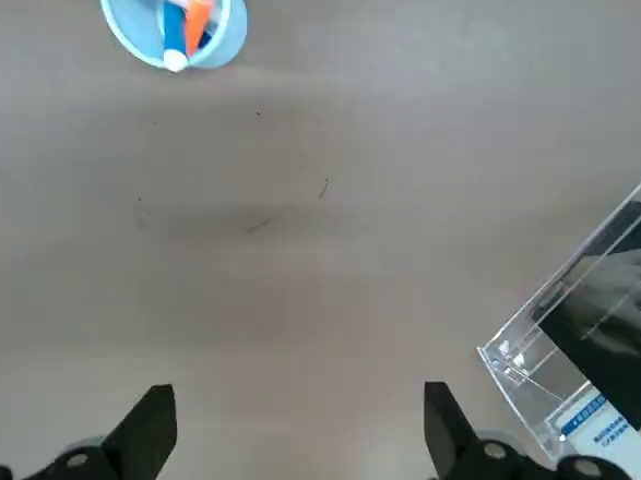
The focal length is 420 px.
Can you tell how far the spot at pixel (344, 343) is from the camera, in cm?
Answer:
Roughly 50cm
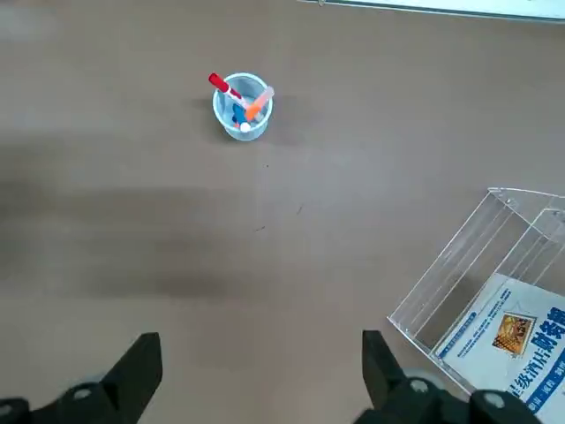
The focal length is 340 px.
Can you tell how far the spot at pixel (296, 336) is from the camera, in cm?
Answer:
Roughly 63cm
